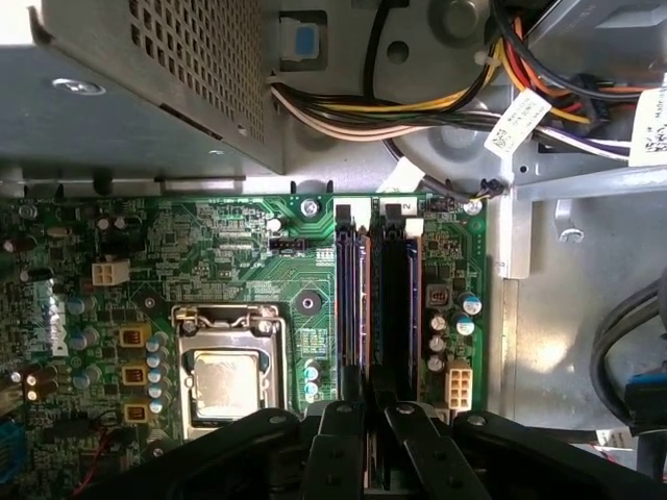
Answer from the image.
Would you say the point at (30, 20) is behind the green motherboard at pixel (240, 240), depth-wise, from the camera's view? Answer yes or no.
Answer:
no
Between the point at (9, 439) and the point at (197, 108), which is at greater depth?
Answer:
Of the point at (9, 439) and the point at (197, 108), the more remote from the camera is the point at (9, 439).
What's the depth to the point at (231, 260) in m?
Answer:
In camera coordinates, the point at (231, 260) has a depth of 0.189 metres.
